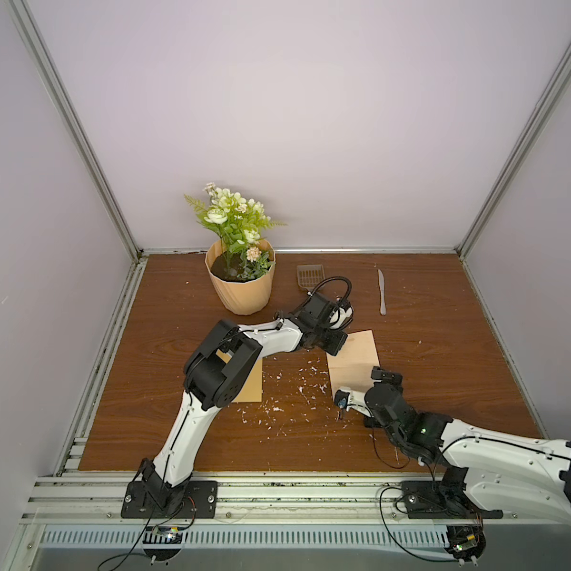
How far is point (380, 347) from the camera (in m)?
0.986
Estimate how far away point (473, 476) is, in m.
0.632
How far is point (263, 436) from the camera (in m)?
0.839
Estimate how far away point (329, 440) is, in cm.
83.0
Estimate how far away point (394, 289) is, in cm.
112.4
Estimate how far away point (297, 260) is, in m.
1.231
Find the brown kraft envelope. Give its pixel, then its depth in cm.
(252, 388), 91.0 cm
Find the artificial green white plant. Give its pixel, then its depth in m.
(239, 226), 0.881 m
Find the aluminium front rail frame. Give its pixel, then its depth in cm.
(243, 499), 76.6 cm
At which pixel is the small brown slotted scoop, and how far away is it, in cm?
(310, 276), 115.9 cm
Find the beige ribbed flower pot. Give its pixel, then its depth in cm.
(239, 296), 97.0 cm
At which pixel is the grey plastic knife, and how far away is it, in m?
(382, 305), 1.081 m
